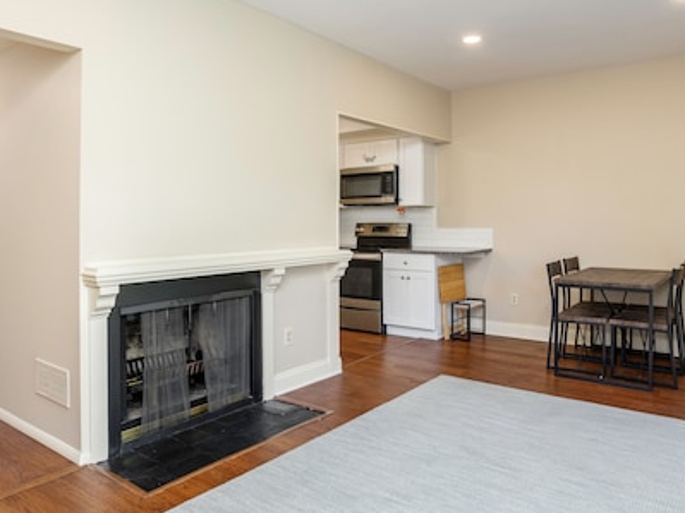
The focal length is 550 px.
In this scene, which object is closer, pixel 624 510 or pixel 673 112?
pixel 624 510

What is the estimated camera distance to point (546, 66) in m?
4.65

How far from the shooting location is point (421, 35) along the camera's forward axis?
12.7 feet

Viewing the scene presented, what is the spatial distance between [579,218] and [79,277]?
4.16 m

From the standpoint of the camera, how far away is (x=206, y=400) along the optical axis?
3340 mm

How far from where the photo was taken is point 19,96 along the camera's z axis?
10.1 ft

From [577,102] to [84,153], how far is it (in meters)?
4.18

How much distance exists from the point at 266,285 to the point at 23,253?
1.38m

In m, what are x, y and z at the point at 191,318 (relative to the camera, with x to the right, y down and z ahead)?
(-0.87, 0.35, 3.23)

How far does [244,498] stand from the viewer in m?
2.39

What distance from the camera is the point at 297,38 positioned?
3.69m

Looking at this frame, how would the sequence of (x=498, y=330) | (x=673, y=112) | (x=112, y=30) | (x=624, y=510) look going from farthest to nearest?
(x=498, y=330)
(x=673, y=112)
(x=112, y=30)
(x=624, y=510)

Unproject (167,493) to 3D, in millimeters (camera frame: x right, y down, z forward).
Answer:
(-753, 1017, 2464)

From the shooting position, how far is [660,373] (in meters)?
4.14

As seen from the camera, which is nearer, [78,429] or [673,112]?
[78,429]

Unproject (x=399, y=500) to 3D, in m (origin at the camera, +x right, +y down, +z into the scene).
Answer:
(0.24, 1.01, 2.35)

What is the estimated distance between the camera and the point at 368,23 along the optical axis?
3634 millimetres

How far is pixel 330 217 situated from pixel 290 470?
77.0 inches

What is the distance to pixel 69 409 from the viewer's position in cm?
282

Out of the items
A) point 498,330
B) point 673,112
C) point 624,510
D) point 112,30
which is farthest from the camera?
point 498,330

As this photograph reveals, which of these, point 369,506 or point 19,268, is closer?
point 369,506

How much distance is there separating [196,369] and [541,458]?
196 centimetres

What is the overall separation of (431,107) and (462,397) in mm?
2940
